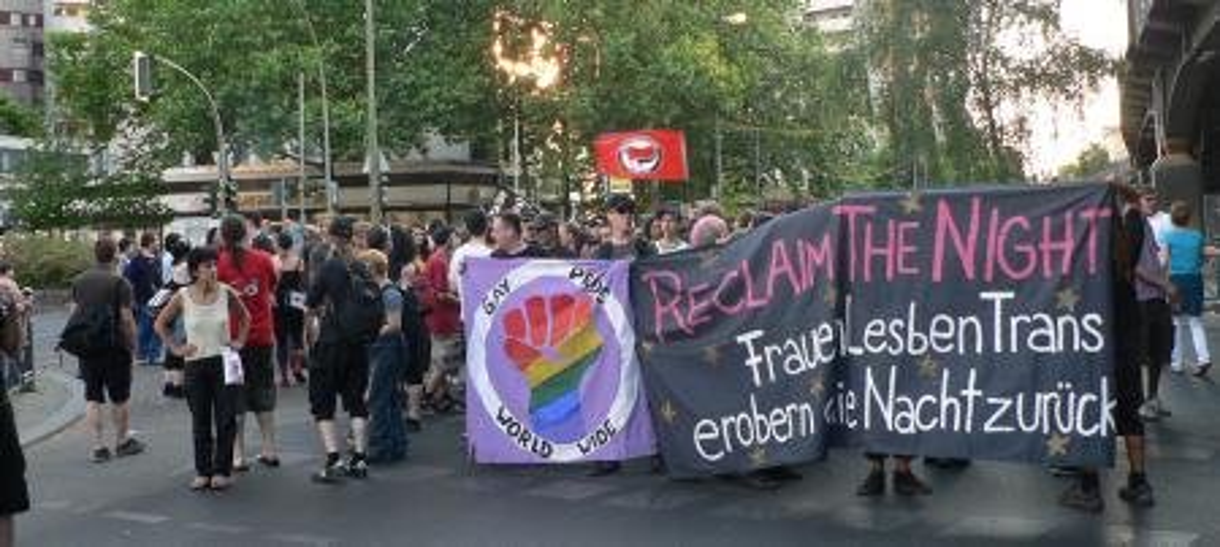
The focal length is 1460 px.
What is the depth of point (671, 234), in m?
11.008
